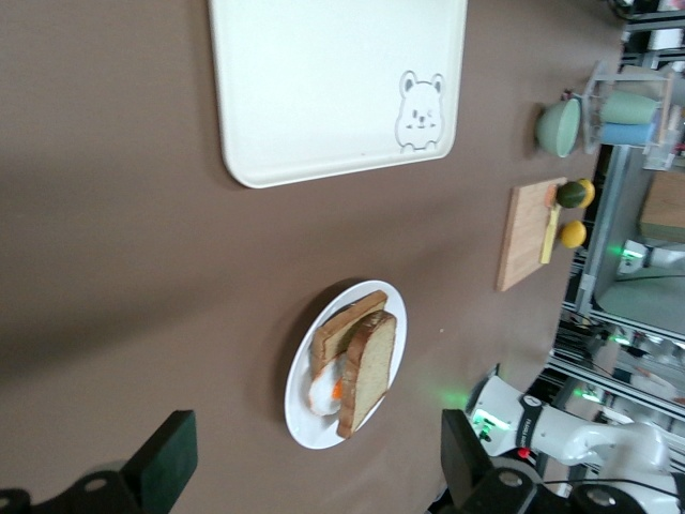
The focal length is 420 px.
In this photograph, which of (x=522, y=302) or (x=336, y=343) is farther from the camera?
(x=522, y=302)

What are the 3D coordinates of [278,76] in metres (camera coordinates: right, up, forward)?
(-0.060, 0.166, 0.371)

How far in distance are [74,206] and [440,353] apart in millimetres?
668

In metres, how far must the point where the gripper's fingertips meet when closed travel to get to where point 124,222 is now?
0.227

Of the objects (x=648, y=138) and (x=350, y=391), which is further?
(x=648, y=138)

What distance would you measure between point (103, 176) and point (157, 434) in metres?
0.223

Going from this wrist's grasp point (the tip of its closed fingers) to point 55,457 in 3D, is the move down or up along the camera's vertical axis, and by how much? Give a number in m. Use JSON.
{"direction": "down", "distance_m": 0.085}

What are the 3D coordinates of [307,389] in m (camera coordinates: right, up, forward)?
(-0.046, -0.154, 0.500)

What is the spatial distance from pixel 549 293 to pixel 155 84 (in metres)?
1.318

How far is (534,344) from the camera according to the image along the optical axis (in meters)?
1.347

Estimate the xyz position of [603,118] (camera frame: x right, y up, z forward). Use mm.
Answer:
(665, 371, 1062)

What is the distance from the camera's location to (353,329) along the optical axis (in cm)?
49.9

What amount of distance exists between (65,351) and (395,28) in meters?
0.453

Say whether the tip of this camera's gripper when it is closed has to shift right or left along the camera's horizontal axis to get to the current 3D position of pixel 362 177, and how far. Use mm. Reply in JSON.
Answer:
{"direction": "right", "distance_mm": 30}

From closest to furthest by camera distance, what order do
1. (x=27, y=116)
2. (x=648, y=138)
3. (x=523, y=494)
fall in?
(x=523, y=494) → (x=27, y=116) → (x=648, y=138)

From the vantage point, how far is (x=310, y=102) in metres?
0.405

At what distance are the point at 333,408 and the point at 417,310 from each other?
0.772 feet

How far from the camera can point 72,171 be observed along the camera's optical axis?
10.71 inches

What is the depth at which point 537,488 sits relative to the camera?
101 mm

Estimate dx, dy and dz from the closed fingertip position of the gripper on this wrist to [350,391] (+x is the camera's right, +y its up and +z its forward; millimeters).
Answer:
(16, -86, 311)

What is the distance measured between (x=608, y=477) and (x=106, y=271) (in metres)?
0.981

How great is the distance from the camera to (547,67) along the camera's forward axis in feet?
2.751

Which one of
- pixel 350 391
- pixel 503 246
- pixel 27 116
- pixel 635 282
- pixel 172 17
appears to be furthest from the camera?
pixel 635 282

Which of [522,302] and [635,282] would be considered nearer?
[522,302]

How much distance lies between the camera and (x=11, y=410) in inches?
11.01

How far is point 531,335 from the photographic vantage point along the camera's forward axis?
4.210 ft

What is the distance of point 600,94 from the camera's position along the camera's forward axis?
1.051 metres
